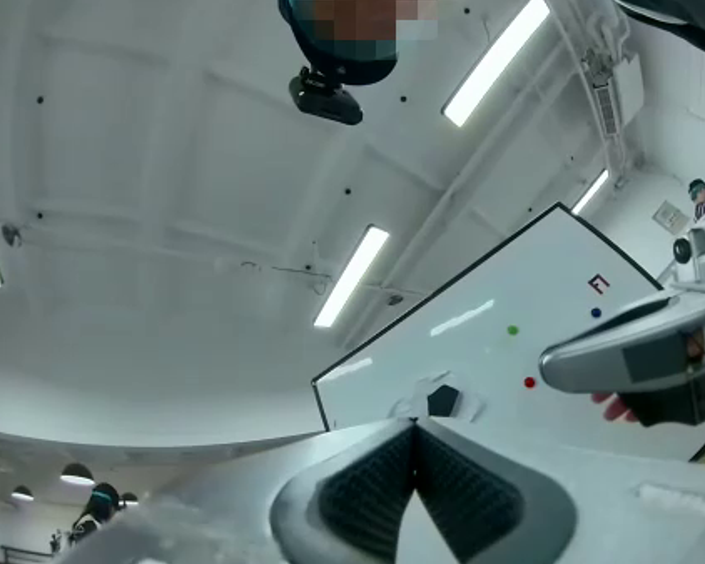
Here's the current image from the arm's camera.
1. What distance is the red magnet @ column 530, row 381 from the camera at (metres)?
0.546
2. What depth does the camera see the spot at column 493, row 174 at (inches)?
100.3
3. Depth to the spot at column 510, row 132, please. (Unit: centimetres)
219.2
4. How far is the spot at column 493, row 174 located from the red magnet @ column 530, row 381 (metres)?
2.803
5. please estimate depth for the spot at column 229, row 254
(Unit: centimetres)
280.0
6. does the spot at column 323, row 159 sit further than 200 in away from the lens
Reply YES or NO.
NO
